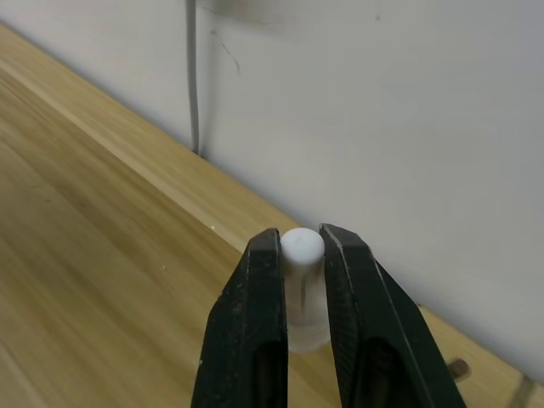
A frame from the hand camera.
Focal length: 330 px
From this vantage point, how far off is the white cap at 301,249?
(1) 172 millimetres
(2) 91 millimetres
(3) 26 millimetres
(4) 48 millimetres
2
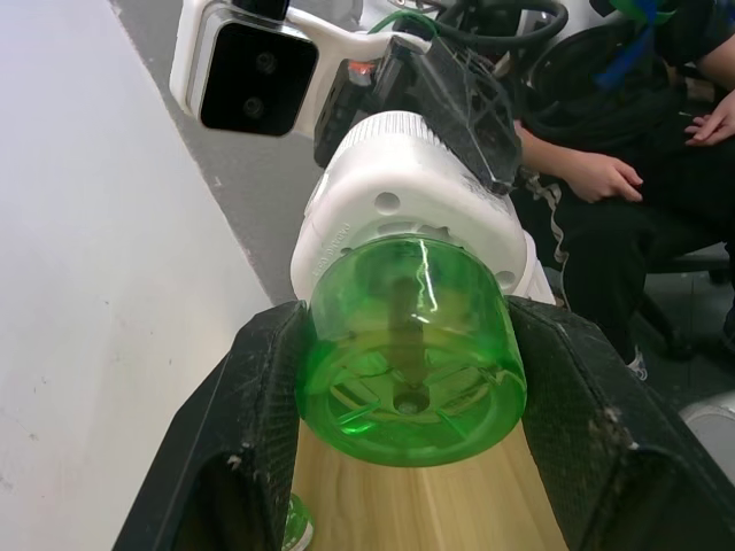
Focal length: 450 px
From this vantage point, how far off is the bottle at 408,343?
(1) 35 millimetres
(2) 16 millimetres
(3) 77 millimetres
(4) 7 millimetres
3
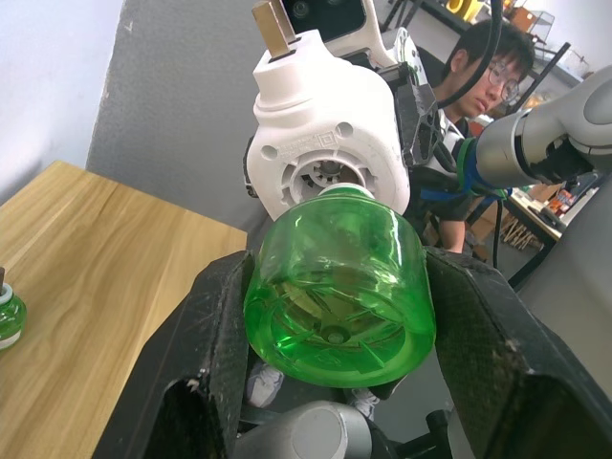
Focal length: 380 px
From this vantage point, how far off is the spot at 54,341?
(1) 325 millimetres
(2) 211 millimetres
1
